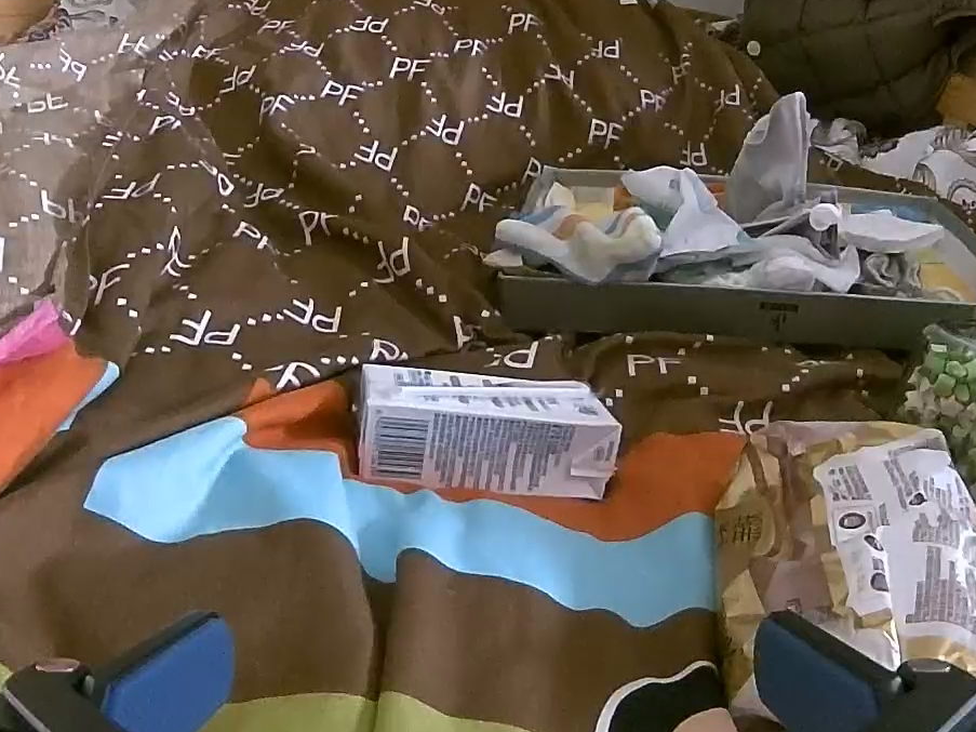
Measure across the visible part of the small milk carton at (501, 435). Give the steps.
Physical size ≈ 11.5 cm
Opposite edges: (359, 425), (619, 444)
Size in the image = √((619 − 359)² + (444 − 425)²) = 261 px
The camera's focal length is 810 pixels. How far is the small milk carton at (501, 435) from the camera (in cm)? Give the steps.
Distance = focal length × physical size ÷ size in the image = 810 × 11.5 ÷ 261 = 35.7 cm
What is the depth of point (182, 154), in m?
0.480
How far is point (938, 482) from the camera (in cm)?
27.1
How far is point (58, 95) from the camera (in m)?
0.534
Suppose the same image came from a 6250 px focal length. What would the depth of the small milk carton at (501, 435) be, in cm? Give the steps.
Distance = focal length × physical size ÷ size in the image = 6250 × 11.5 ÷ 261 = 275.4 cm
